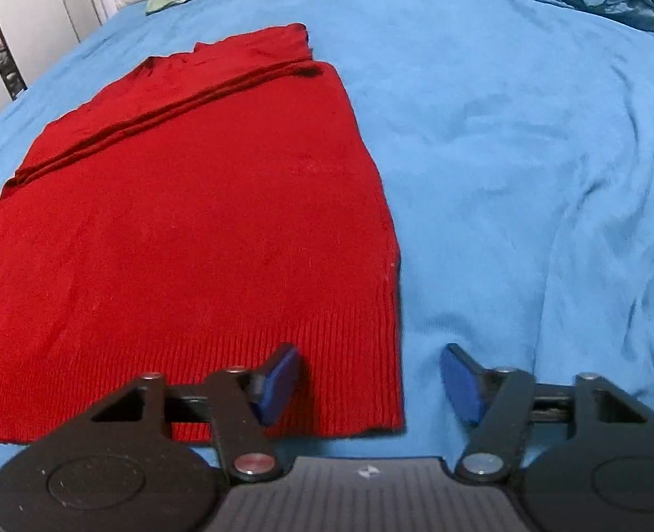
In this picture, how far from the camera is pixel (166, 474)? 5.5 cm or so.
How far is pixel (524, 511) located from pixel (479, 516)? It comes to 0.7 cm.
What distance is pixel (630, 431) from the camera at? Roughly 5.4 cm.
Check whether the distance from the camera to pixel (168, 0) exceeds 79 cm. Yes.
depth from camera for pixel (524, 511) I'd say 4.4 cm.
I want to know how far pixel (479, 516) is from the camera. Close to 4.5 cm.
